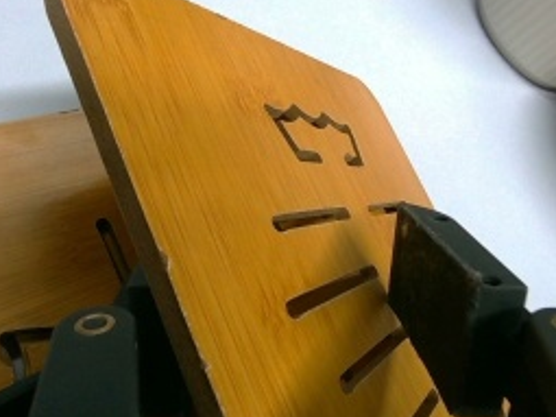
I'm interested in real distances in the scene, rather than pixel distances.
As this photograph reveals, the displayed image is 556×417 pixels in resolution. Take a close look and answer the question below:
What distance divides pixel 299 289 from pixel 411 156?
130mm

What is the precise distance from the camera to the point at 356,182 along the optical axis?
0.117m

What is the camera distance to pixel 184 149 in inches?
2.80

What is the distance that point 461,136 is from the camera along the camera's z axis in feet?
0.705

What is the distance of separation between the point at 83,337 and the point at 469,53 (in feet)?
0.800

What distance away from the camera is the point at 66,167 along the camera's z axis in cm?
11.4

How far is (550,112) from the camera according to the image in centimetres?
26.3

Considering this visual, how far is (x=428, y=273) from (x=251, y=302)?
0.033 meters

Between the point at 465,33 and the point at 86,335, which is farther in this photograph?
the point at 465,33

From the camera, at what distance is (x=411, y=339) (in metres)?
0.089

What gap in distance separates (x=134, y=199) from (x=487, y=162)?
193 mm

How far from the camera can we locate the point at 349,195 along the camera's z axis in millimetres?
109

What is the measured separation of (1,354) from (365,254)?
0.077m

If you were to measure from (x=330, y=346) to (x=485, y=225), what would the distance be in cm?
14.4

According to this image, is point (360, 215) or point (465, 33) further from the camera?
point (465, 33)

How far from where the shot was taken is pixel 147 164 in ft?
0.210

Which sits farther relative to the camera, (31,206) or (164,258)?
(31,206)

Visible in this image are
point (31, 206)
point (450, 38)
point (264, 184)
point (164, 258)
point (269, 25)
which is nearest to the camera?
point (164, 258)

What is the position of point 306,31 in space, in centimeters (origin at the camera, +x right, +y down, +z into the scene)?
(1.1, -7.2, 19.4)

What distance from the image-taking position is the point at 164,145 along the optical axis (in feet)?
0.224

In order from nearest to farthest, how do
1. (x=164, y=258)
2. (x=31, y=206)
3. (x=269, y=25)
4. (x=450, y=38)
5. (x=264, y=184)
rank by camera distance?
(x=164, y=258), (x=264, y=184), (x=31, y=206), (x=269, y=25), (x=450, y=38)

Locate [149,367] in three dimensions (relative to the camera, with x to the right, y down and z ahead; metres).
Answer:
(-0.019, 0.024, 0.070)

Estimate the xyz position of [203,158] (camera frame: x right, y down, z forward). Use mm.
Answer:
(-12, -8, 74)
